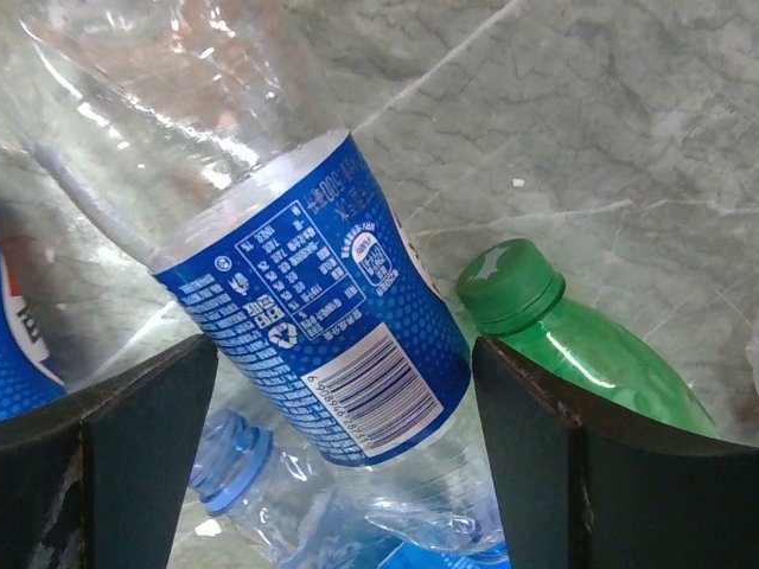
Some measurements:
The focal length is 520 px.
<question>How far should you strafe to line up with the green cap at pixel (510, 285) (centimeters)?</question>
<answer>right: 5.1 centimeters</answer>
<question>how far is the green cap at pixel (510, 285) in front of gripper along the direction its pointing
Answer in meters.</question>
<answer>about 0.021 meters</answer>
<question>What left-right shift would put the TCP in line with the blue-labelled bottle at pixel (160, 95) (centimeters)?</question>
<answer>left: 5.3 centimeters</answer>
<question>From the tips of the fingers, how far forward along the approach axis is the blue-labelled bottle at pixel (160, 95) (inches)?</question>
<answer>about 2.1 inches</answer>
